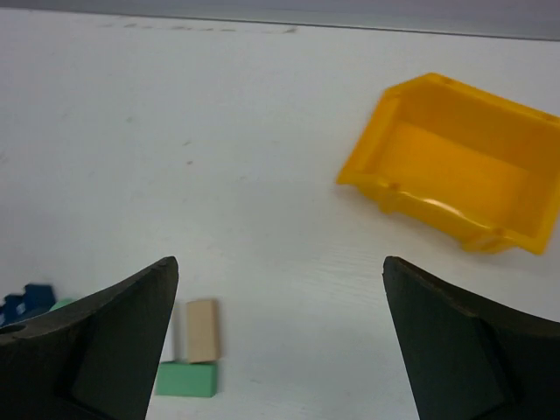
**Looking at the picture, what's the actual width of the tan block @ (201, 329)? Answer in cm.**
The tan block @ (201, 329): about 3.6 cm.

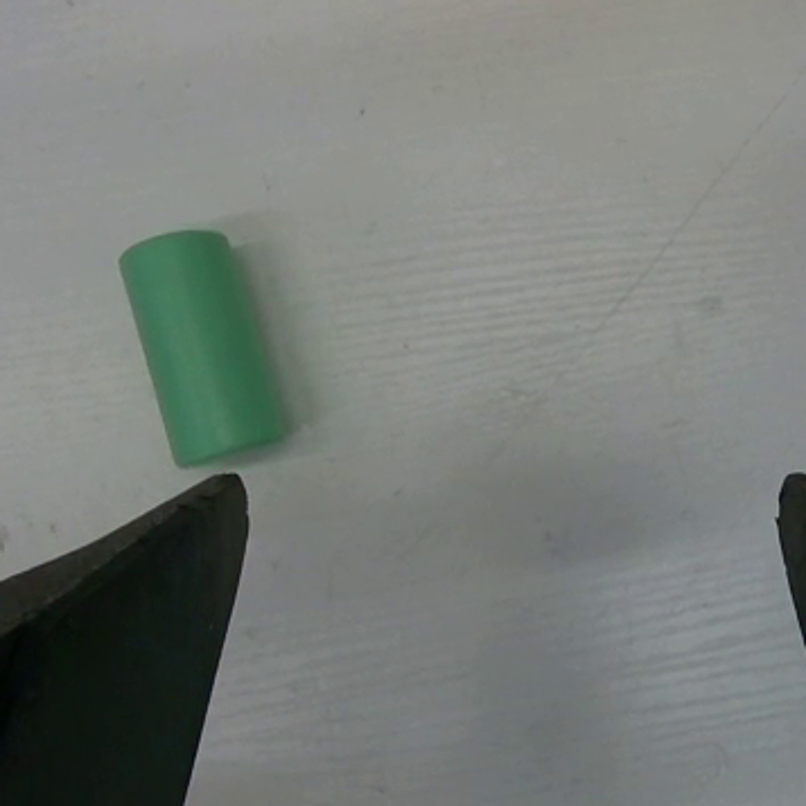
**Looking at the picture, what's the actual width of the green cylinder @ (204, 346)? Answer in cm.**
The green cylinder @ (204, 346): about 3.1 cm.

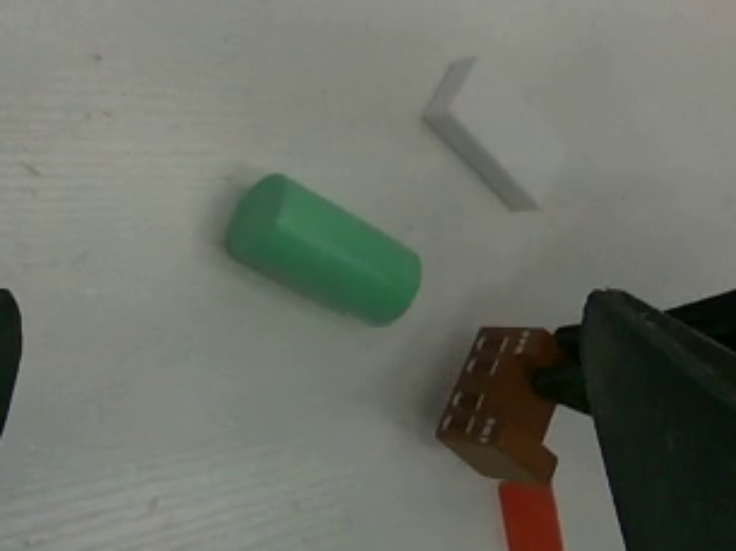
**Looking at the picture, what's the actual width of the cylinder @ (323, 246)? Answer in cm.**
The cylinder @ (323, 246): about 3.1 cm.

